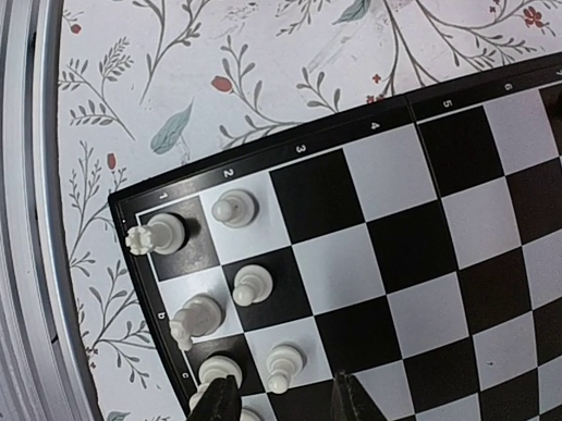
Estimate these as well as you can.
Measured from the fingertips, the small black-and-white chequered chessboard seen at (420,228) is nine centimetres away.
Measured sideways from the fingers, the position of the white pawn seen at (253,283) is one centimetre to the left.
The Euclidean distance from the gripper fingertips to the cream-white pawn seen at (284,359) is six centimetres.
Along the tool axis, the white pawn seen at (253,283) sits beyond the tool tip by five centimetres.
